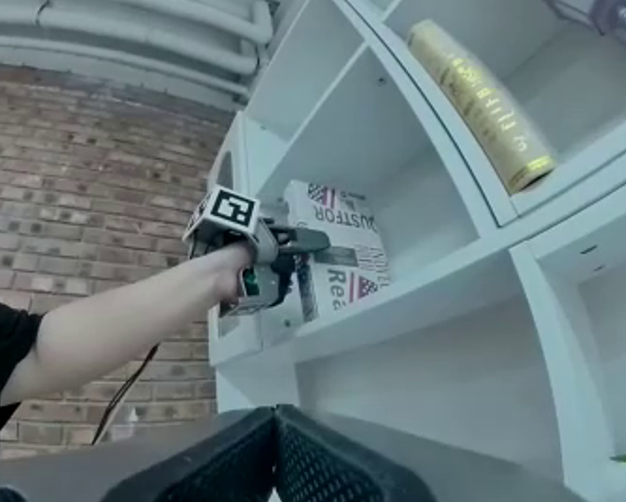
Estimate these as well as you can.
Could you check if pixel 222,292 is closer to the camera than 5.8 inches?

no

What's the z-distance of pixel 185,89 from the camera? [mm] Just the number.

1237

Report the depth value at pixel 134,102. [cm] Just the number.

104.6

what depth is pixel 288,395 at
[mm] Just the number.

731

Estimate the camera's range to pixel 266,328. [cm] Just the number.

48.7

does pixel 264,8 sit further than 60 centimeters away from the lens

yes

